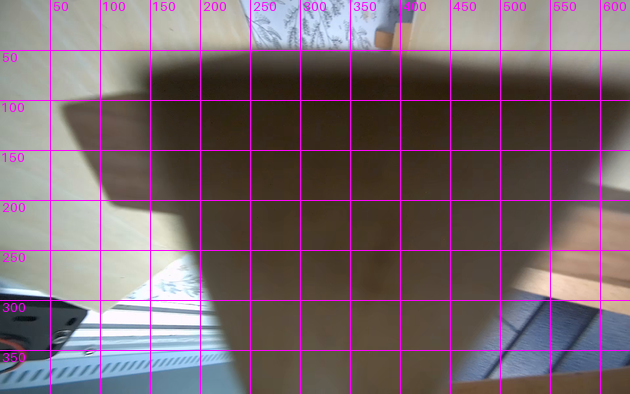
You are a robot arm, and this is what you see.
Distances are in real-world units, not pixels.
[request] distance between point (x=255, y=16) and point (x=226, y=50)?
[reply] I get 1.8in.
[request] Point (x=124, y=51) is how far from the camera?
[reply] Its depth is about 7.1in.
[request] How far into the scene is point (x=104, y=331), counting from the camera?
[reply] Somewhere near 11.2in.
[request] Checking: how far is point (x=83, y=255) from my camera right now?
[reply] Maybe 9.0in.
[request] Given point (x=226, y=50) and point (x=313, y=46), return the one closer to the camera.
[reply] Closer: point (x=226, y=50)
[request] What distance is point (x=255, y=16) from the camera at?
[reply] Around 8.8in.
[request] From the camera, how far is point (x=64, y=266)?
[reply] Roughly 8.8in from the viewpoint.
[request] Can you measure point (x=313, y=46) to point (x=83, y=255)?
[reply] Straight line: 13.2in.
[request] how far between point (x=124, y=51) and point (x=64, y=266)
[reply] They're about 8.2in apart.
